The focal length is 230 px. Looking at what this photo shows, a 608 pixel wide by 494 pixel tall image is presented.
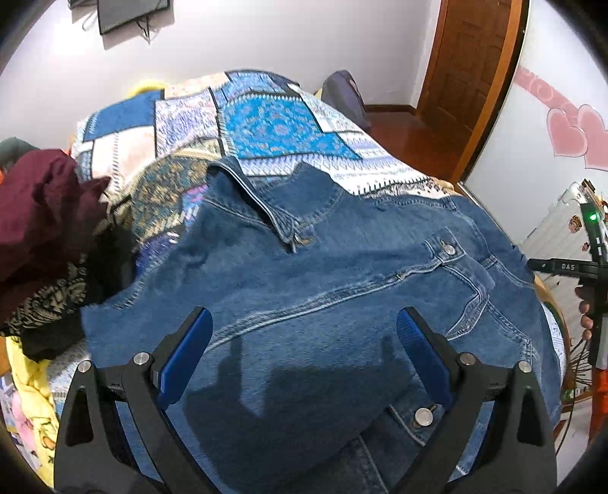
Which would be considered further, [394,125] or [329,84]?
[394,125]

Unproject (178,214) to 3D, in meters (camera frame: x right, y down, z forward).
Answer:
(-0.164, -0.040, 0.269)

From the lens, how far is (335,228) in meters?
0.271

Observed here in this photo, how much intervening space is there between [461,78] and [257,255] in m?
1.986

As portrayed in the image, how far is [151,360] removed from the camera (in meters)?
0.063

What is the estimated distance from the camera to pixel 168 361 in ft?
0.213

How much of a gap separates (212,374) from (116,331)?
4.83 inches

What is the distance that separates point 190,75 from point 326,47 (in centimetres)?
86.7

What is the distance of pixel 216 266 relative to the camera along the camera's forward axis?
202 millimetres

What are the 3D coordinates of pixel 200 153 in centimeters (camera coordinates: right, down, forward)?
(-16.9, -14.9, 32.9)

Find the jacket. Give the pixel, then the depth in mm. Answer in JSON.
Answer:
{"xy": [323, 289], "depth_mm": 197}

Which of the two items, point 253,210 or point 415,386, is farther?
point 253,210

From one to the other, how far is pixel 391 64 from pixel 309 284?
196.9cm

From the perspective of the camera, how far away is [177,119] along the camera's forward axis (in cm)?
46.3

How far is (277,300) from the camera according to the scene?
7.14 inches

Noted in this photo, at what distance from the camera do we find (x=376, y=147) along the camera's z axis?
1.602ft

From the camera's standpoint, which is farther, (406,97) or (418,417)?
(406,97)

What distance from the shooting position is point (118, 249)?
229 mm

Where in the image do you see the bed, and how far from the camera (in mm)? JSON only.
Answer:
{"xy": [266, 125], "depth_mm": 447}
